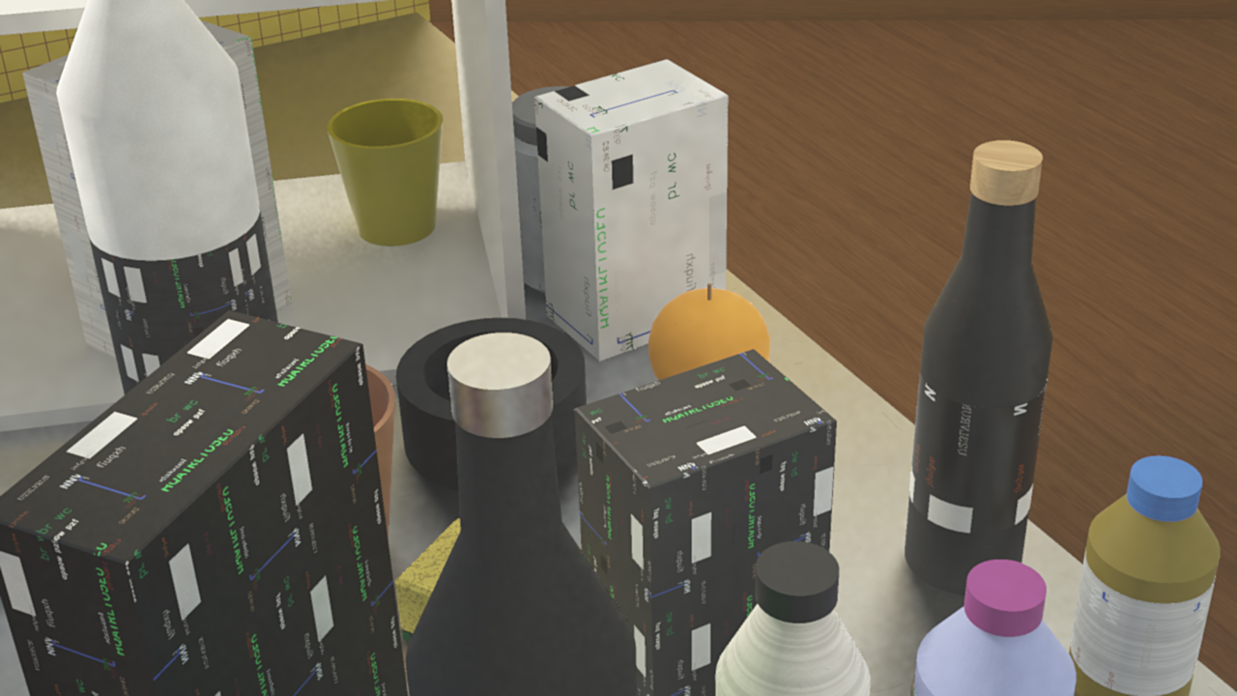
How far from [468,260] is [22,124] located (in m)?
0.45

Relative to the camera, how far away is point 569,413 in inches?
36.50

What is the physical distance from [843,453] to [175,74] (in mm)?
415

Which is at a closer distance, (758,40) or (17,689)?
(17,689)

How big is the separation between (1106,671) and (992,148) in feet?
0.80

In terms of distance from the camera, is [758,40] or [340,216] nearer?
[340,216]

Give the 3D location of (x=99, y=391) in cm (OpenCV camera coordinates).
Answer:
(-30.9, 2.6, 100.2)

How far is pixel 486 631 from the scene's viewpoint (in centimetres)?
51.8

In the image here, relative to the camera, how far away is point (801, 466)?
0.71 m

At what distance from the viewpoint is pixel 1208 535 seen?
0.74 meters

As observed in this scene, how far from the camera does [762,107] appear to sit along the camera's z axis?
9.051 feet

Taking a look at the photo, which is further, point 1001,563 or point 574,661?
point 1001,563

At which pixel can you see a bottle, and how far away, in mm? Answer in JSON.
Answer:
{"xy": [981, 383], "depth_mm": 779}

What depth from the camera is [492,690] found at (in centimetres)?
52.1

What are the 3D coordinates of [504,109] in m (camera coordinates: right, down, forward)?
(-0.063, -0.132, 0.935)

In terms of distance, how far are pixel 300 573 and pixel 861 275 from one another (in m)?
1.73

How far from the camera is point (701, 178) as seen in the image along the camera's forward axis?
1010 mm

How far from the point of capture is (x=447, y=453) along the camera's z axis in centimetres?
91.8
